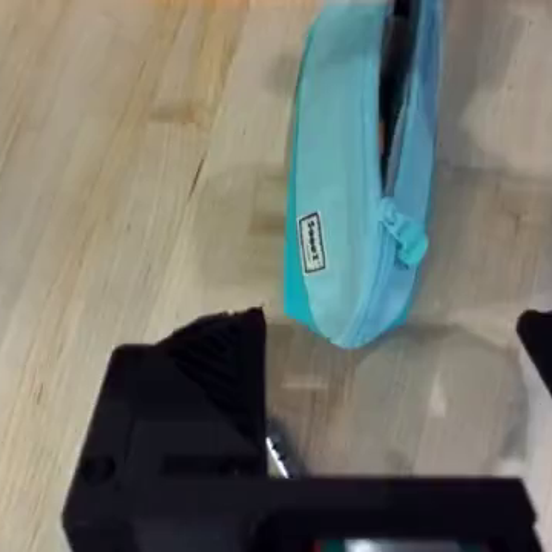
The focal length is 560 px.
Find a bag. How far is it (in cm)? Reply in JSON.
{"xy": [358, 204], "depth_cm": 27.7}
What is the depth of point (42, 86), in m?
0.404
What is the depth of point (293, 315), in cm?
33.7
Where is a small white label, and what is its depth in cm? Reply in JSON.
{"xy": [310, 224], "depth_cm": 31.5}
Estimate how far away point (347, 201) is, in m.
0.284
